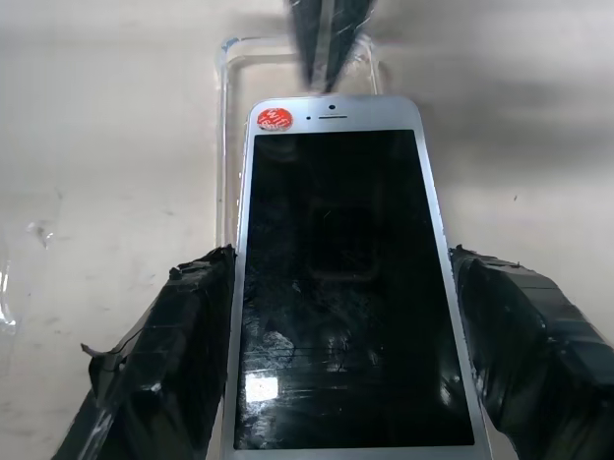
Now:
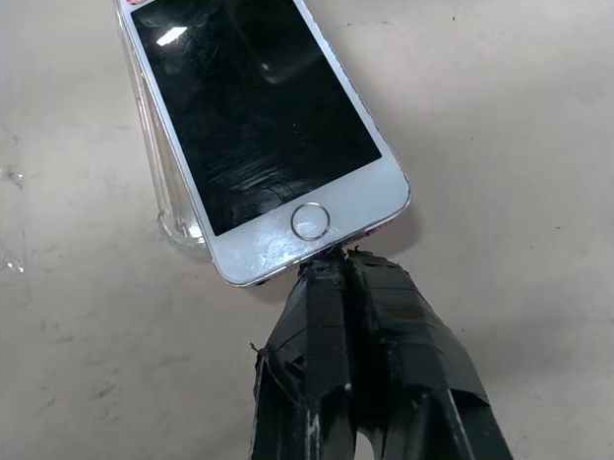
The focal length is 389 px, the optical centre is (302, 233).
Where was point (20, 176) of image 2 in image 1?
[50, 234]
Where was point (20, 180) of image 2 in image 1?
[48, 239]
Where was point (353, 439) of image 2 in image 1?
on the gripper
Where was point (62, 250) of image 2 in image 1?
[61, 326]
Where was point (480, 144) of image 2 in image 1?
hidden
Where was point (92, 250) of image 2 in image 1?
[91, 336]
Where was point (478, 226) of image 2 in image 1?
hidden
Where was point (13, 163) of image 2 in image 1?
[49, 219]
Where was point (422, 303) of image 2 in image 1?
on the gripper
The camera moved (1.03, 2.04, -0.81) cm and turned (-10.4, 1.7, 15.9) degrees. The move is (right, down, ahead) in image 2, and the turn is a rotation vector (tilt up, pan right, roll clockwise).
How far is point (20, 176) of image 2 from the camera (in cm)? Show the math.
Match in image 1: (50, 234)
Lens distortion: small
With the camera's turn undone = (50, 234) rotated by (10.4, -1.7, -15.9) degrees = (34, 236)
Parallax in y = 236 - 176 = 60 px
Pixels from centre = 236 - 233 = 3 px
Depth = (focal length * move down - pixels from centre * move ahead) / parallax = (389 * 2.04 - 3 * (-0.81)) / 60 = (793.56 - (-2.43)) / 60 = 795.99 / 60 = 13.3 cm
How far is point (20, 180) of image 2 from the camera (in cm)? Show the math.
Match in image 1: (48, 239)
Lens distortion: small
With the camera's turn undone = (48, 239) rotated by (10.4, -1.7, -15.9) degrees = (34, 241)
Parallax in y = 241 - 180 = 61 px
Pixels from centre = 241 - 233 = 8 px
Depth = (focal length * move down - pixels from centre * move ahead) / parallax = (389 * 2.04 - 8 * (-0.81)) / 61 = (793.56 - (-6.48)) / 61 = 800.04 / 61 = 13.1 cm
